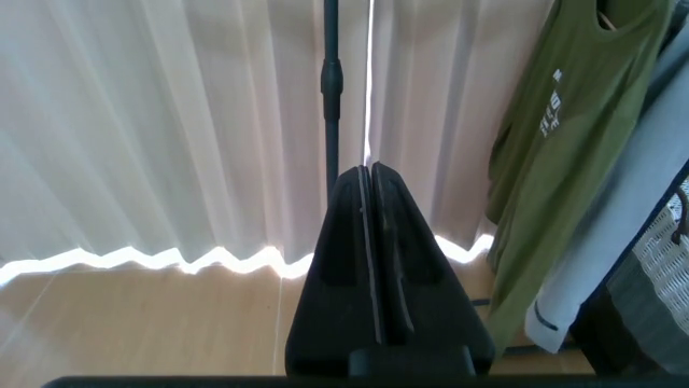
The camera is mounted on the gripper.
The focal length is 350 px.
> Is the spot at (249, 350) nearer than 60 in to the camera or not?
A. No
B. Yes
B. Yes
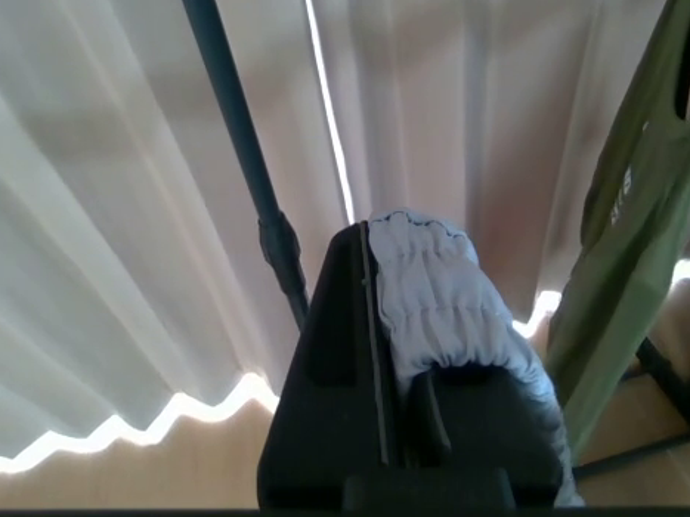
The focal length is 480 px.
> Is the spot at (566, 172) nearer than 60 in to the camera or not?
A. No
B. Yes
B. Yes
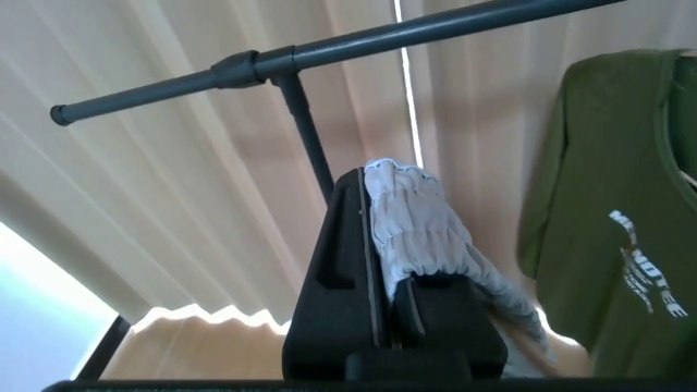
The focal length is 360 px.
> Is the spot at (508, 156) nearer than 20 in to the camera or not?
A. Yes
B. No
B. No
